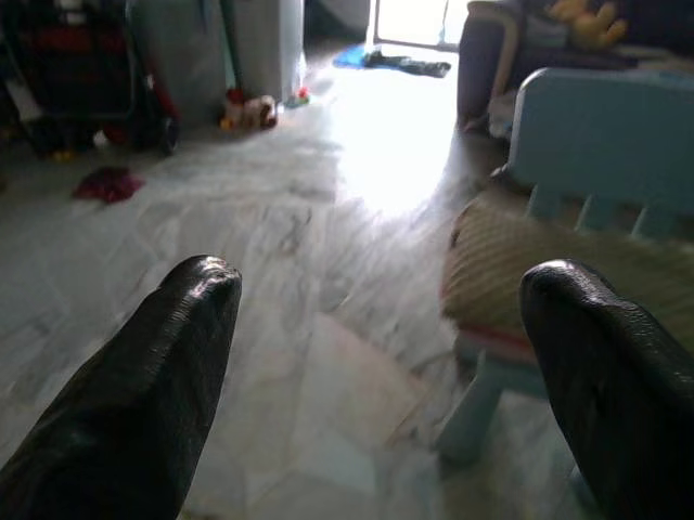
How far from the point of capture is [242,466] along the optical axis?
863 millimetres

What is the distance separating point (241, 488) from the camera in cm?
83.6

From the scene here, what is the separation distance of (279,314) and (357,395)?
306mm

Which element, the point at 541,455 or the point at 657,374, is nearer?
the point at 657,374

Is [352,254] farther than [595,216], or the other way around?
[352,254]

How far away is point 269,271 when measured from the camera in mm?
1265

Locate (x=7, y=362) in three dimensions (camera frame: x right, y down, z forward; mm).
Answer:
(-789, 234, 1005)

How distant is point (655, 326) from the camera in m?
0.069

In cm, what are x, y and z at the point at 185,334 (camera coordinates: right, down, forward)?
(-2.7, 1.2, 7.1)

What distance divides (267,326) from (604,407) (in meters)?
1.086

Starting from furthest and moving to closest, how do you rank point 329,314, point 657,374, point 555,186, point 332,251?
point 332,251
point 329,314
point 555,186
point 657,374

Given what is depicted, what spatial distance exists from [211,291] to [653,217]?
871mm

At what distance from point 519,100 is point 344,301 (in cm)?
66.2

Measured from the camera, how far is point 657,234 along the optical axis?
2.511 feet

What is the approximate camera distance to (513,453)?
2.941 ft

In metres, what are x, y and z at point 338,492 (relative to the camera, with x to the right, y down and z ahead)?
(-0.026, 0.441, 0.837)

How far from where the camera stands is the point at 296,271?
1269mm

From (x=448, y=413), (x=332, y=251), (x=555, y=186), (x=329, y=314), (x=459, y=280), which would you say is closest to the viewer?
(x=459, y=280)

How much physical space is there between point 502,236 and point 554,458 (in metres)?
0.500

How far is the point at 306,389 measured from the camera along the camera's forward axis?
986mm

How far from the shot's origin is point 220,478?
0.846 meters

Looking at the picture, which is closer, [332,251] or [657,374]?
[657,374]

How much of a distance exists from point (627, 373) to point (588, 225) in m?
0.826
